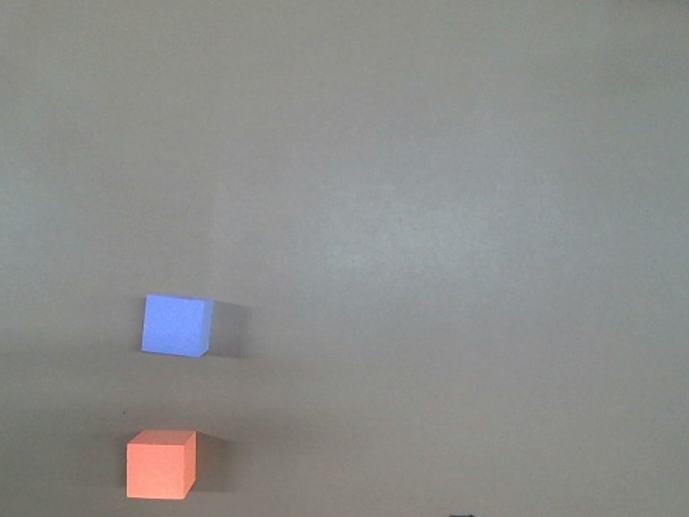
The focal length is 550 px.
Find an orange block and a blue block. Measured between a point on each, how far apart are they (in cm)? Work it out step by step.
Orange block: at (159, 454), depth ≈ 58.5 cm
Blue block: at (178, 320), depth ≈ 56.3 cm
Gap across the image ≈ 14.6 cm
Depth gap = 58.5 - 56.3 = 2.2 cm
Straight-line distance = sqrt(gap across the image^2 + depth gap^2) = sqrt(14.6^2 + 2.2^2) = 14.8 cm
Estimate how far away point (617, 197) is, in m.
0.62
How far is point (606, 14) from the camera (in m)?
0.60
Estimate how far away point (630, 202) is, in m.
0.62
